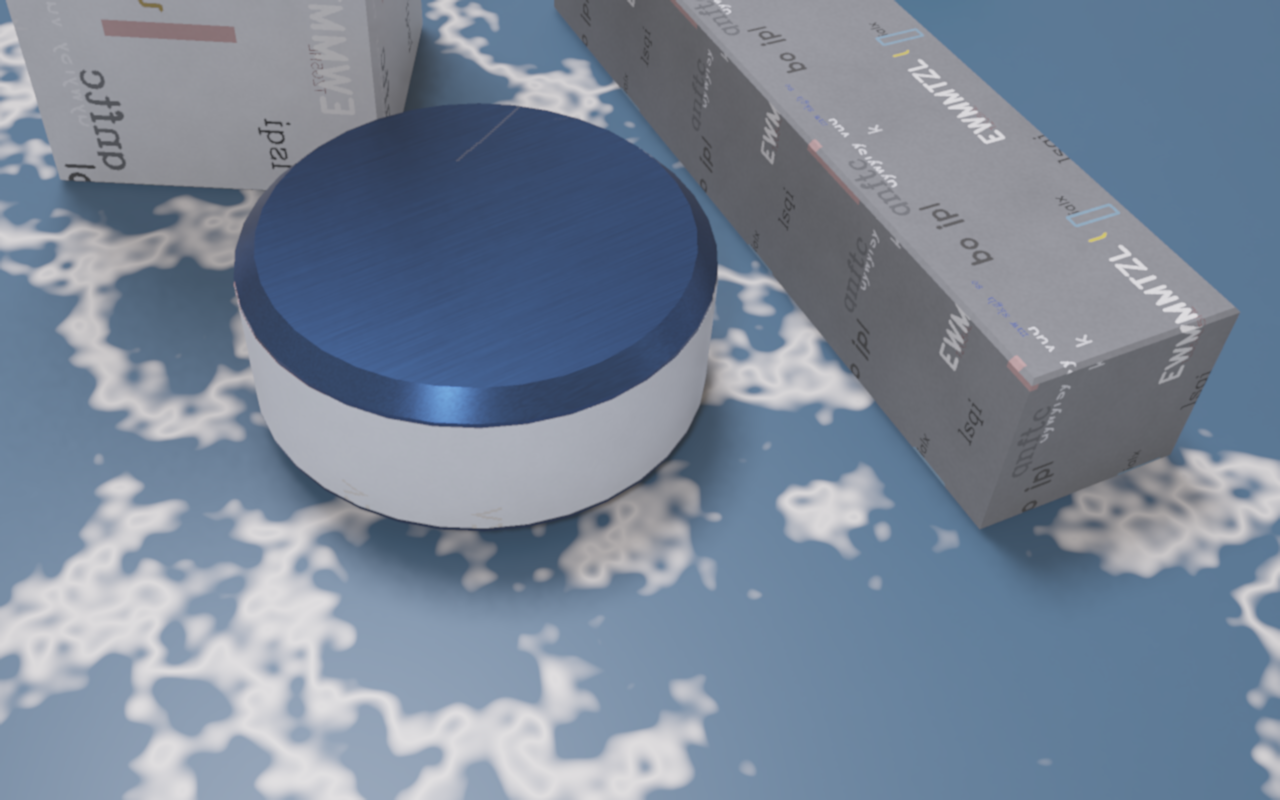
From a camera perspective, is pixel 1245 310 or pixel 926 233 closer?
pixel 926 233

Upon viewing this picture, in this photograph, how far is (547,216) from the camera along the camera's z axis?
0.251 meters

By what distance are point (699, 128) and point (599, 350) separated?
0.314ft

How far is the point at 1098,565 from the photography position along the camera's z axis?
24.7 centimetres

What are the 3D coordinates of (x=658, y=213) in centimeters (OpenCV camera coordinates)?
(0.3, -3.3, 25.3)

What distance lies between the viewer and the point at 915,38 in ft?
0.958

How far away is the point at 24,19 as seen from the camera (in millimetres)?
276

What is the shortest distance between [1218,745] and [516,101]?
0.207 m

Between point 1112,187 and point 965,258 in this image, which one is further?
point 1112,187

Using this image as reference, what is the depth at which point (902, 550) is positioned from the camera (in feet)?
0.812

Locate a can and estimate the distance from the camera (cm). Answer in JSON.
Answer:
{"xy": [477, 314], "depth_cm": 23.2}

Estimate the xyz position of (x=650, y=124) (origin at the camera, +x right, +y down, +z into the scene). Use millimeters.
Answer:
(2, -64, 329)

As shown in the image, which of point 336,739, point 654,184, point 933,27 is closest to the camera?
point 336,739

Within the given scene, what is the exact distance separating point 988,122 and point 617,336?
93 millimetres

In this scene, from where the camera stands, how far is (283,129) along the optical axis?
0.965ft

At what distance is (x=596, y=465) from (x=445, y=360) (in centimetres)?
3.2

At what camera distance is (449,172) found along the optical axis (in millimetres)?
258

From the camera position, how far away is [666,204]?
10.03 inches
